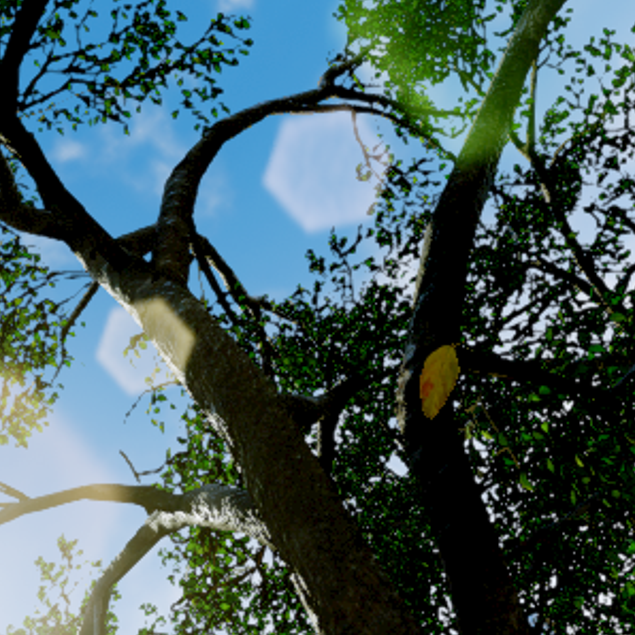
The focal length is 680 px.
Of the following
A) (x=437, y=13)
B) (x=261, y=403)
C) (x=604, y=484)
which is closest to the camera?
(x=261, y=403)

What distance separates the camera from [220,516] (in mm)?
3836

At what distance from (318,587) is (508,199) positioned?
6056mm

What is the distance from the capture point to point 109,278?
4.45 metres

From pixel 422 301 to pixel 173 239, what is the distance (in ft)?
6.08

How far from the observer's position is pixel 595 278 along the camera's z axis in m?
10.5

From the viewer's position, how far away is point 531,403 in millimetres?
5188

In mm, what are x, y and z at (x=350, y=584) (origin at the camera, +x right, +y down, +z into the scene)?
(101, 992, 2661)

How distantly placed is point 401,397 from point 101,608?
447 centimetres

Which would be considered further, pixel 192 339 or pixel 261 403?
pixel 192 339

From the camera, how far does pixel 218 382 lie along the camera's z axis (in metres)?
3.25

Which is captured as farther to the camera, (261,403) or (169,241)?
(169,241)

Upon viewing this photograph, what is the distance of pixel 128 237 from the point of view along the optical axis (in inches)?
222

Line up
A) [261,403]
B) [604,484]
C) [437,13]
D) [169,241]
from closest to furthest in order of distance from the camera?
[261,403], [169,241], [604,484], [437,13]

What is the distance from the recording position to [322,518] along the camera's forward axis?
2817 mm

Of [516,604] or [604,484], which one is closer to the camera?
[516,604]

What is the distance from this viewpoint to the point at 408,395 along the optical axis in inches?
120

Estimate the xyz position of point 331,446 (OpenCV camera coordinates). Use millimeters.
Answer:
(57, 822, 4512)

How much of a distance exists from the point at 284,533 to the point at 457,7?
29.2ft

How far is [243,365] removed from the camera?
333cm

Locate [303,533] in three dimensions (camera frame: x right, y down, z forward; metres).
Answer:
(-0.08, 0.85, 2.79)

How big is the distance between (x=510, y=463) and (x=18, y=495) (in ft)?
10.9

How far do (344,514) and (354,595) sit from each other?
0.34 m
